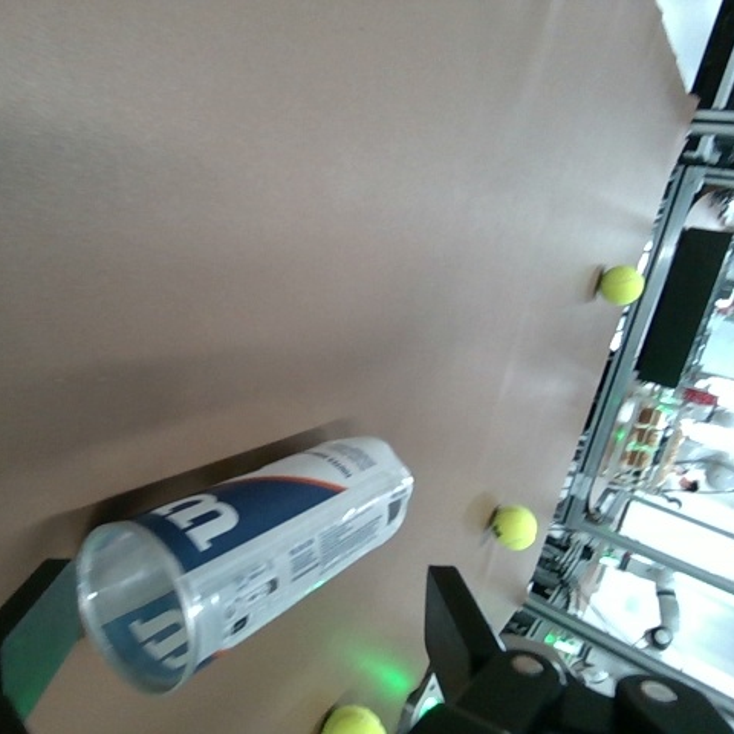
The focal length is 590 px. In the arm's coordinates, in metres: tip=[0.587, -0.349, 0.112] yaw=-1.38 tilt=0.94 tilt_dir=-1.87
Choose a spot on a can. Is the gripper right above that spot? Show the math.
Can: pixel (181, 580)
Going straight down, the gripper lands at: (25, 446)
Error right in the picture ~ 0.022 m
Error up in the picture ~ -0.053 m
Picture right, in the arm's axes = (cos(yaw), sin(yaw)) = (cos(-1.38), sin(-1.38)) = (0.190, -0.982)
Picture up, in the arm's axes = (-sin(yaw), cos(yaw)) = (0.982, 0.190)
Move = error right * picture right + error up * picture up = 0.022 * (0.190, -0.982) + (-0.053) * (0.982, 0.190) = (-0.048, -0.032) m
Target = tip + move = (0.587, -0.349) + (-0.048, -0.032) = (0.539, -0.381) m
Length of the move = sqrt((-0.048)**2 + (-0.032)**2) = 0.058 m
Lined up (within 0.02 m)? 0.058 >= 0.02, so no
